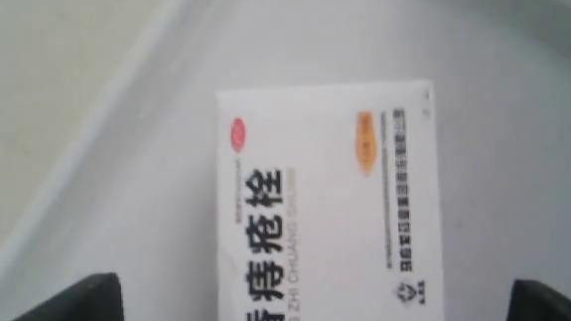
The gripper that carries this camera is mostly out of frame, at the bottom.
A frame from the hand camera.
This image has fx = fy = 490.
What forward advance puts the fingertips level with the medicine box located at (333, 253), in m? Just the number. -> 0.006
